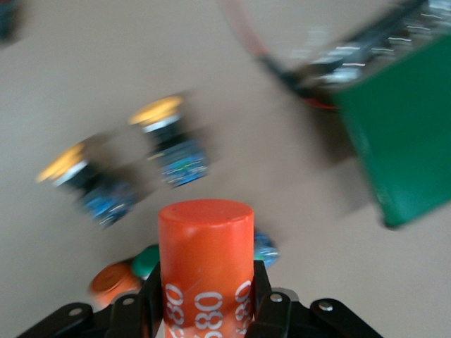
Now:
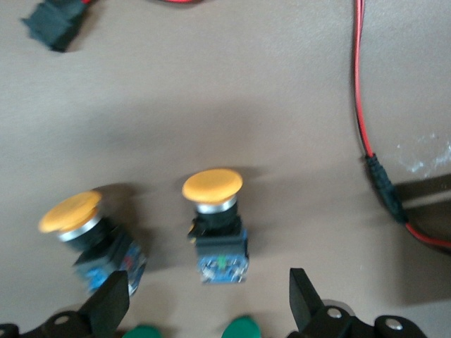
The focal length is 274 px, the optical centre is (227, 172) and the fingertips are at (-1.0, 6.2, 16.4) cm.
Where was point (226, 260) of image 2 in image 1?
[185, 162]
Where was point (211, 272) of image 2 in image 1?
[178, 176]
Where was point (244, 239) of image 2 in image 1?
[195, 143]
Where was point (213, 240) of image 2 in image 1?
[170, 149]
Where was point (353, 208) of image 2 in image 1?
[267, 99]
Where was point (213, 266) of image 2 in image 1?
[178, 170]
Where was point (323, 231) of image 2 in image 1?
[252, 124]
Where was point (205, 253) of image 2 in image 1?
[169, 163]
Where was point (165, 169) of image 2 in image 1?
[121, 113]
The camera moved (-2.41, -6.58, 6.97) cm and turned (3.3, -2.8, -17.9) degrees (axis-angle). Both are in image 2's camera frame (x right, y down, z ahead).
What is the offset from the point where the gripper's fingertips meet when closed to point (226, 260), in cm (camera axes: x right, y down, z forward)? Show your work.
In image 1: (185, 162)
Lens distortion: small
Without the rotation = (185, 162) rotated by (-3.3, 2.8, 17.9) degrees = (201, 167)
Disparity in y = 167 - 260 = -93 px
Pixels from centre = 167 - 172 = -5 px
Depth = (focal length * move down - pixels from centre * move ahead) / disparity = (274 * (-6.58) - (-5) * 6.97) / (-93) = (-1802.92 - (-34.85)) / (-93) = -1768.07 / (-93) = 19.0 cm
Right of the camera = (x - centre x) * depth / focal length = (226 - 227) * 19.0 / 274 = -0.1 cm
Down from the camera = (y - centre y) * depth / focal length = (260 - 172) * 19.0 / 274 = 6.1 cm
From the fingertips = (right, down, depth) - fingertips = (-0.1, 6.1, 19.0) - (-1.0, 6.2, 16.4) = (0.9, -0.1, 2.6) cm
Between the fingers? no
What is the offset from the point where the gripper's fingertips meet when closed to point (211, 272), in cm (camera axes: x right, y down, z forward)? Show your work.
In image 1: (178, 176)
Lens distortion: small
Without the rotation = (178, 176) rotated by (-3.3, 2.8, 17.9) degrees = (190, 178)
Disparity in y = 178 - 272 = -94 px
Pixels from centre = 178 - 172 = 6 px
Depth = (focal length * move down - pixels from centre * move ahead) / disparity = (274 * (-6.58) - 6 * 6.97) / (-94) = (-1802.92 - 41.82) / (-94) = -1844.74 / (-94) = 19.6 cm
Right of the camera ~ -1.1 cm
Down from the camera ~ 7.3 cm
From the fingertips = (right, down, depth) - fingertips = (-1.1, 7.3, 19.6) - (-1.0, 6.2, 16.4) = (-0.1, 1.1, 3.2) cm
Between the fingers? no
